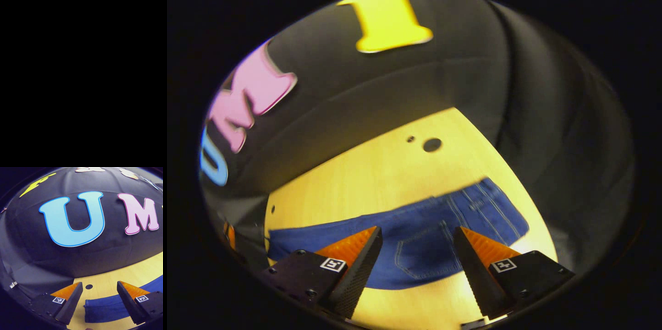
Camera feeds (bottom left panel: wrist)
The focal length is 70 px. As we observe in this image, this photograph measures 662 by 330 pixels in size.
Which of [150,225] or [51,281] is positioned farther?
[51,281]

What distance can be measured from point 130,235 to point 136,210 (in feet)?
0.593

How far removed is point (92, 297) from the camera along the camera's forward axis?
346mm

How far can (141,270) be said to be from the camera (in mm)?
389

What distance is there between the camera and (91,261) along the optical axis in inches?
16.51

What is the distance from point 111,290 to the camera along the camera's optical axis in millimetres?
351

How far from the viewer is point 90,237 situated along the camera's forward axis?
1.116 feet

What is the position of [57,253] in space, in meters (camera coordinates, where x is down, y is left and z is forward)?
(0.029, 0.137, 0.397)

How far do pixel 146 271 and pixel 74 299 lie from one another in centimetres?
56.0

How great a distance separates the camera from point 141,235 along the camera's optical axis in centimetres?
32.8

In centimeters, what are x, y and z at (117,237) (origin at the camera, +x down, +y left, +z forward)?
(-7.1, -18.5, 34.4)

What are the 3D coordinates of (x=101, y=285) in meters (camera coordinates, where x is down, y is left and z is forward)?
(0.290, -0.123, 0.428)

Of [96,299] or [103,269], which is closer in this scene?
[96,299]

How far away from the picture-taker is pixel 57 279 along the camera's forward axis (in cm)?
49.8

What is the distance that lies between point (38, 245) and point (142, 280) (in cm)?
70.6

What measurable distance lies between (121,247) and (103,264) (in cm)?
16.6

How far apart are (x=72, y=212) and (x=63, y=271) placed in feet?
1.332

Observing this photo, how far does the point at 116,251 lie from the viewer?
0.386 m

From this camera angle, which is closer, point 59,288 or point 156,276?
point 156,276

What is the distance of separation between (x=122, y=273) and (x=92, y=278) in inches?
9.25

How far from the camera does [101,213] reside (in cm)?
29.3
